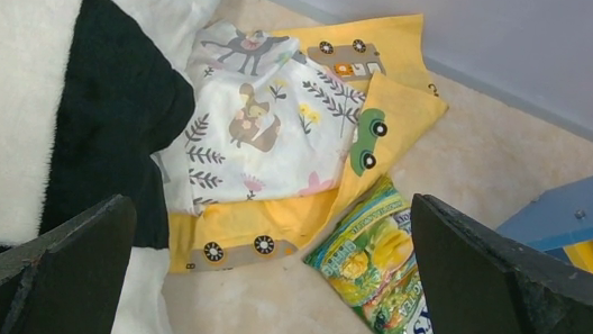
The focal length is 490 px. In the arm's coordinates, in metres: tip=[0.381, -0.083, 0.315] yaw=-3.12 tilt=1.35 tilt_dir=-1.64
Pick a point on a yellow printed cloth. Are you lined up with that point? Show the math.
Yellow printed cloth: at (248, 232)
Going straight down, the gripper lands at: (157, 299)
Offset right in the picture ≈ 0.094 m
Offset up in the picture ≈ 0.081 m
Picture right, in the arm's axes = (cos(yaw), sin(yaw)) = (cos(-3.12), sin(-3.12)) = (-1.000, -0.022)
Picture up, in the arm's axes = (-sin(yaw), cos(yaw)) = (0.022, -1.000)
Move = offset right × picture right + offset up × picture up = 0.094 × (-1.000, -0.022) + 0.081 × (0.022, -1.000) = (-0.092, -0.083) m
Goal = tip + move = (0.381, -0.083) + (-0.092, -0.083) = (0.289, -0.166) m
Length of the move = √((-0.092)² + (-0.083)²) = 0.124 m
Lined up (within 0.02 m)? 0.124 ≥ 0.02, so no
